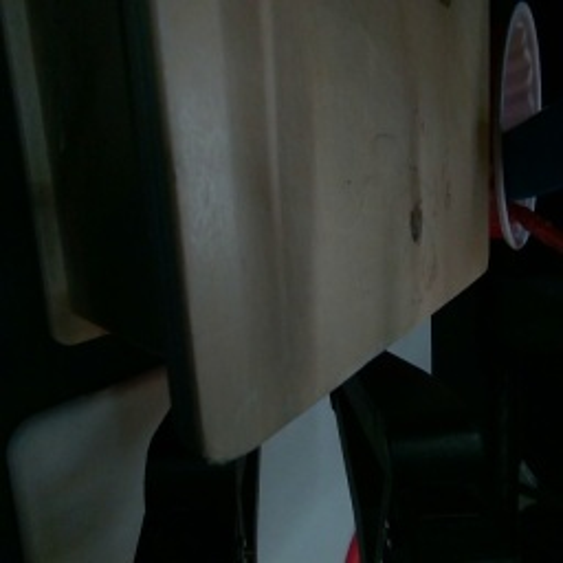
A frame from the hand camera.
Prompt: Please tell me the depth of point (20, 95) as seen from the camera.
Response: Close to 9.6 cm.

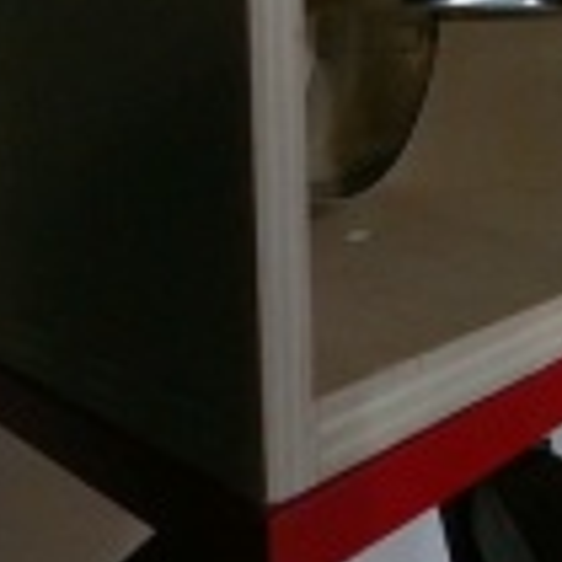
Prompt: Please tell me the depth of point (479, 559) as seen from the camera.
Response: Close to 11.7 cm.

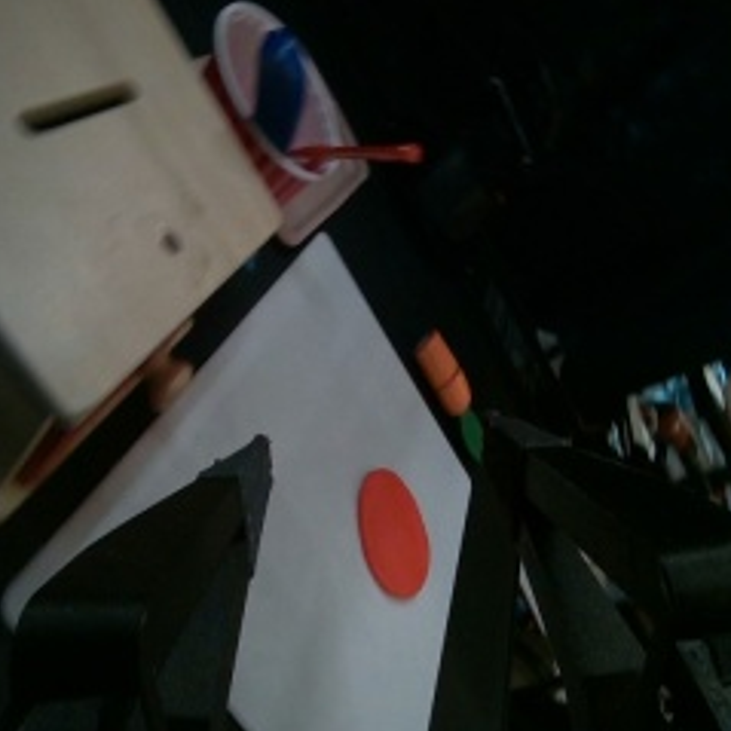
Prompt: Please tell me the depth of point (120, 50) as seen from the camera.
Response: Close to 21.3 cm.

